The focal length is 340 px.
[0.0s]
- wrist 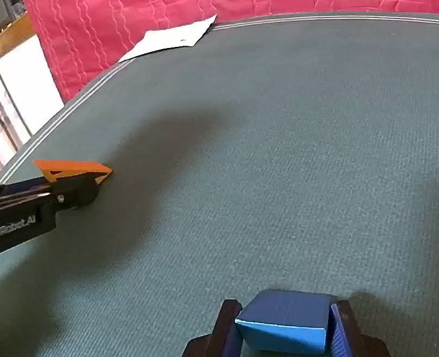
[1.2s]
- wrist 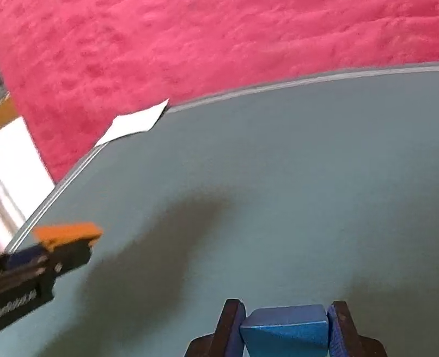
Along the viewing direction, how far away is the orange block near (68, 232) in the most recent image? About 9.8 inches from the camera.
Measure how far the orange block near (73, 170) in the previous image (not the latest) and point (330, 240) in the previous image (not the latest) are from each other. Just about 7.1 inches.
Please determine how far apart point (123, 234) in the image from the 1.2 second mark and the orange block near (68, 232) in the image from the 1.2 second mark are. ~4.0 inches
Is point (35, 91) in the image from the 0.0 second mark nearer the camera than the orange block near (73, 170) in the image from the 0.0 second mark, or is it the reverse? The orange block near (73, 170) in the image from the 0.0 second mark, I think.
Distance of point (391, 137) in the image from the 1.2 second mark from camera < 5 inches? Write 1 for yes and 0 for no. 0
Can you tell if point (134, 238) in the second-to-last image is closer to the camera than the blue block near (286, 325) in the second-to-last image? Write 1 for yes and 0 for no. 0
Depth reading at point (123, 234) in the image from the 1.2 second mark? The depth is 13.7 inches.
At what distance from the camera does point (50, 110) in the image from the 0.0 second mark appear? It's roughly 64.7 inches from the lens.
